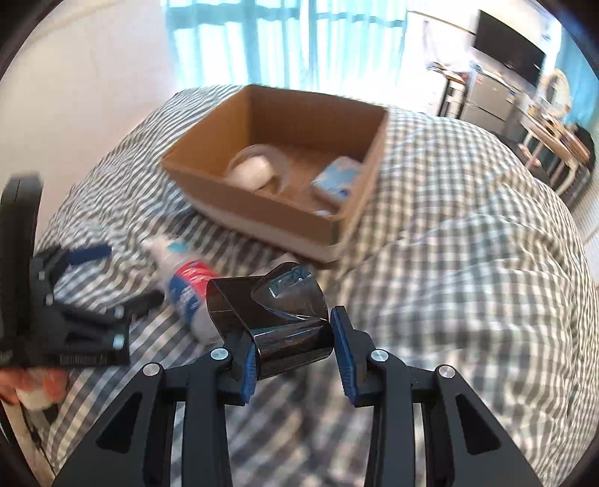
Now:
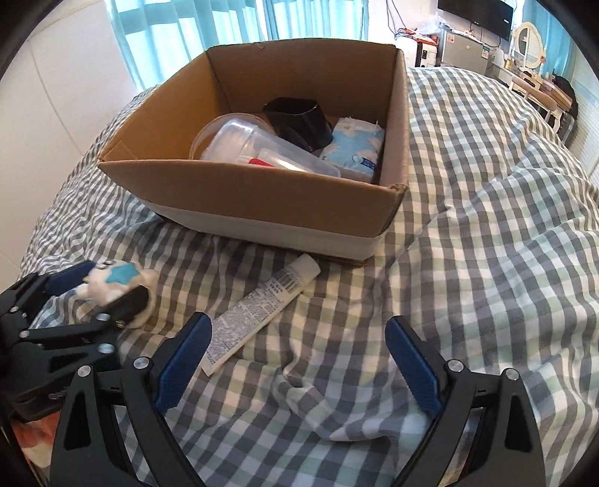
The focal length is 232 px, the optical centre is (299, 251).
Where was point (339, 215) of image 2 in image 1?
[306, 231]
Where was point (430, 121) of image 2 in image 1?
[410, 168]
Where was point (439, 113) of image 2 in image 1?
[422, 162]
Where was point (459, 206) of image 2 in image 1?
[411, 237]
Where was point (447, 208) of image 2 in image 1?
[401, 238]
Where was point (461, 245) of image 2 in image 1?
[402, 265]
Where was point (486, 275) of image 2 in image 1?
[411, 288]
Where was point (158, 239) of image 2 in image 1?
[189, 226]
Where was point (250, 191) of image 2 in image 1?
[260, 209]
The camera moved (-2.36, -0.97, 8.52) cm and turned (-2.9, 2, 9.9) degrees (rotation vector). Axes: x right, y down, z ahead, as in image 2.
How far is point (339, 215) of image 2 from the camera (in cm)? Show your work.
Same point in image 1: (306, 231)
Lens distortion: small
Corrected for the turn = (306, 231) rotated by (2.9, -2, -9.9) degrees = (293, 219)
Shift in x = 293 - 339 = -46 px
Pixels from centre = 293 - 299 = -6 px
Depth = (focal length × move right - pixels from centre × move ahead) / shift = (232 × (-2.36) - (-6) × 8.52) / (-46) = (-547.52 - (-51.12)) / (-46) = -496.4 / (-46) = 10.8 cm
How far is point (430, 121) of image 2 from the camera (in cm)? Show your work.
Same point in image 1: (410, 168)
Lens distortion: too large to triangulate
Depth ≈ 20.6 cm
